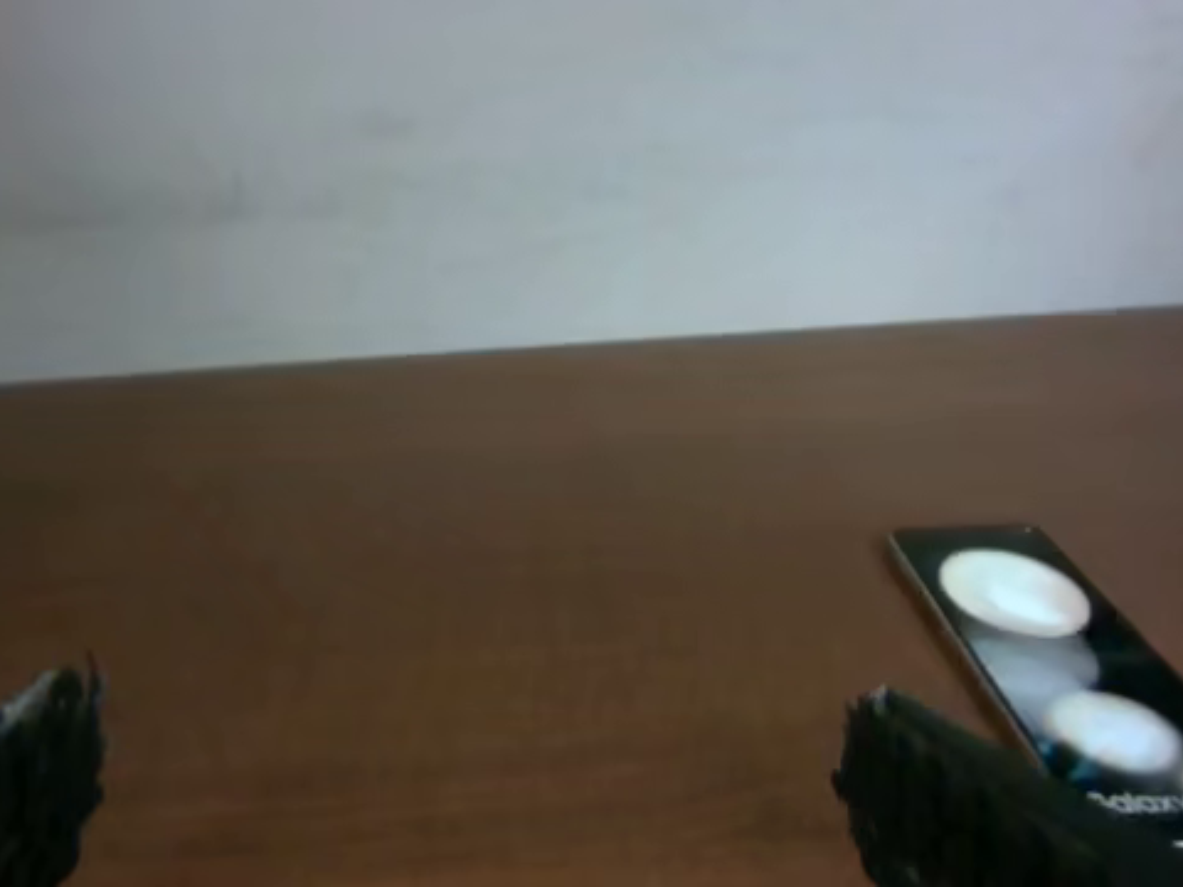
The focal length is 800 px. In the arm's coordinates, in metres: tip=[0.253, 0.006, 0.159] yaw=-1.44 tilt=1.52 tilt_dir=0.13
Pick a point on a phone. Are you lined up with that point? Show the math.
Phone: pixel (1122, 735)
Spot straight below the gripper: below the image
Offset right in the image ≈ 0.216 m
Offset up in the image ≈ 0.130 m
Image right, in the arm's axes = (cos(yaw), sin(yaw)) = (cos(-1.44), sin(-1.44)) = (0.130, -0.991)
Image up, in the arm's axes = (-sin(yaw), cos(yaw)) = (0.991, 0.130)
Move = offset right * image right + offset up * image up = 0.216 * (0.130, -0.991) + 0.130 * (0.991, 0.130) = (0.157, -0.197) m
Target = tip + move = (0.253, 0.006) + (0.157, -0.197) = (0.410, -0.191) m
Length of the move = sqrt(0.157^2 + (-0.197)^2) = 0.252 m
Lined up (within 0.02 m)? 0.252 >= 0.02, so no
